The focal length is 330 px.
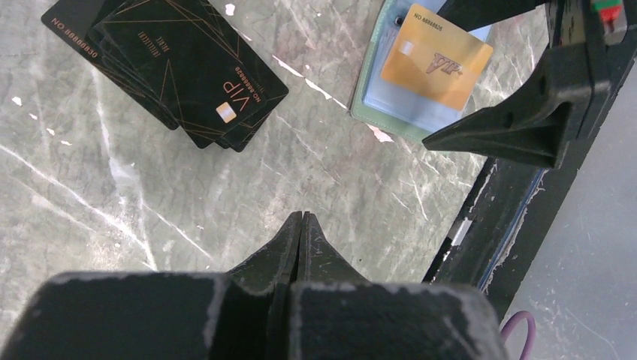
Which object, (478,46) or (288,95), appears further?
(478,46)

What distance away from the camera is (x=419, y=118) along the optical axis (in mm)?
259

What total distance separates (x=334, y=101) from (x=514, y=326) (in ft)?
1.070

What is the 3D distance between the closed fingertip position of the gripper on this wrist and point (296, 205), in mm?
95

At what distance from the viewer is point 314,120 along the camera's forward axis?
237mm

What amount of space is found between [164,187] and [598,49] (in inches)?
8.79

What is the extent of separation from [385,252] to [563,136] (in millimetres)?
167

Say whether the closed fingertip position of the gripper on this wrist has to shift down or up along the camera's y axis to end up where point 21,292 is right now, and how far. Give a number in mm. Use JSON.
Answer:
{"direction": "down", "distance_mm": 47}

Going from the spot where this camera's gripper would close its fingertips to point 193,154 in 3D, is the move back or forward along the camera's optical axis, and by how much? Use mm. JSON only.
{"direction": "forward", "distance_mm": 61}

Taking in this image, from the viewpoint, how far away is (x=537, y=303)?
1.221 ft

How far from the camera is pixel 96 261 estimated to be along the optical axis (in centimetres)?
19.9

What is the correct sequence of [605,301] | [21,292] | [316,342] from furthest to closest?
[605,301], [21,292], [316,342]

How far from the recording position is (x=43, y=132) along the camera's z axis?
17.8 centimetres

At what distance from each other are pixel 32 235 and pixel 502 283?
0.399 m

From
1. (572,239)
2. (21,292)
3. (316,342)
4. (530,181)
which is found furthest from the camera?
(572,239)

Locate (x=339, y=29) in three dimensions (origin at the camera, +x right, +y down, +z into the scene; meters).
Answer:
(0.016, -0.110, 0.233)

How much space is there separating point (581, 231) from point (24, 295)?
0.522 metres

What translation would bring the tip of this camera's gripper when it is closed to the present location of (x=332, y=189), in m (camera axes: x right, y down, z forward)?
(0.018, -0.012, 0.103)

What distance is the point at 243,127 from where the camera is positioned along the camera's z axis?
0.697 feet

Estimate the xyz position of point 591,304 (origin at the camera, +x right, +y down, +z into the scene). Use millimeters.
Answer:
(357, 160, 418)

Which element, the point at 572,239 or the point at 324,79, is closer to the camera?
the point at 324,79

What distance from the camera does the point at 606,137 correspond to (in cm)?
36.8

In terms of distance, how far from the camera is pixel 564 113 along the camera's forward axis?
0.137 meters

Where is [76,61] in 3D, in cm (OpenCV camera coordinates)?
(-13.4, -6.7, 17.9)

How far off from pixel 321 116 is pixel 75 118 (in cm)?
15.2

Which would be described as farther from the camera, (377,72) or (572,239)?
(572,239)

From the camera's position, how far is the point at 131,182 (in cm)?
19.9
